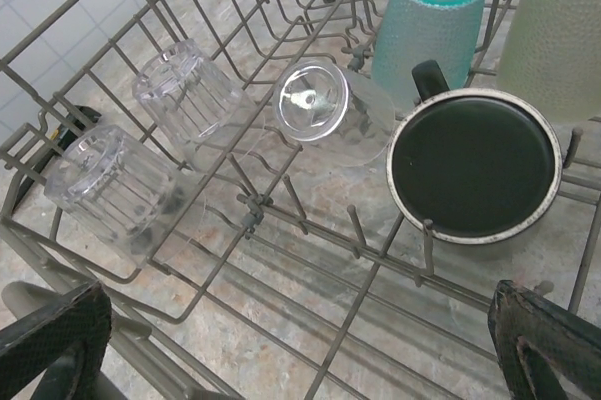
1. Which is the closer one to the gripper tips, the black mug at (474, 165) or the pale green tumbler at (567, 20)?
black mug
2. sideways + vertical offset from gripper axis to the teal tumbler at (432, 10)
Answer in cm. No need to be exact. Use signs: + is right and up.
(8, 5)
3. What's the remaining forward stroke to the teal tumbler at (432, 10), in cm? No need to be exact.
19
